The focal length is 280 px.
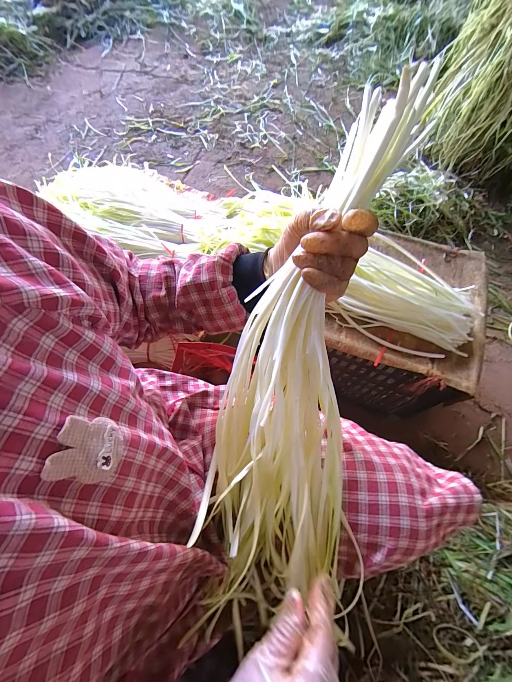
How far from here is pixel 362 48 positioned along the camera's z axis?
1615 mm

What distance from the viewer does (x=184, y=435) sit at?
39.5 centimetres

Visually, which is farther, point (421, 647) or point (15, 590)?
point (421, 647)

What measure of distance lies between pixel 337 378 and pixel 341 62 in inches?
76.96

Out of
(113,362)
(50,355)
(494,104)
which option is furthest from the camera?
(494,104)

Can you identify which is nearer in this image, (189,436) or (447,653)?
(189,436)

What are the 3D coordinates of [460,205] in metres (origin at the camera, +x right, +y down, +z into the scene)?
(0.776, -0.516, 1.076)

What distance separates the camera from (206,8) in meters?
1.72

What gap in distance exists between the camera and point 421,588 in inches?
19.79

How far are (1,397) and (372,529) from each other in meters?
0.33

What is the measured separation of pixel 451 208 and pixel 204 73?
1407 millimetres

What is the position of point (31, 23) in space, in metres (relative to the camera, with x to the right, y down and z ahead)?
(-1.118, -1.581, 1.409)

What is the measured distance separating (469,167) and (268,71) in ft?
4.02

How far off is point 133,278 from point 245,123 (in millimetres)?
1396

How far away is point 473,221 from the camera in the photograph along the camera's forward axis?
1070 mm

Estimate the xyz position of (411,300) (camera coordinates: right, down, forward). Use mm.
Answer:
(289, -75, 528)

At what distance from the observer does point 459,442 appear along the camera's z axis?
2.487 ft

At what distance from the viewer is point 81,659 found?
0.611 feet

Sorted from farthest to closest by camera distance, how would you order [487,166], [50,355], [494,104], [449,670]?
[487,166] → [494,104] → [449,670] → [50,355]

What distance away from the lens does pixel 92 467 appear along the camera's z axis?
0.612ft

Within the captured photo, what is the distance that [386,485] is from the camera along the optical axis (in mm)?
290

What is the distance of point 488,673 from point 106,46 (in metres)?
2.69

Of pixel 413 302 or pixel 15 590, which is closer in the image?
pixel 15 590
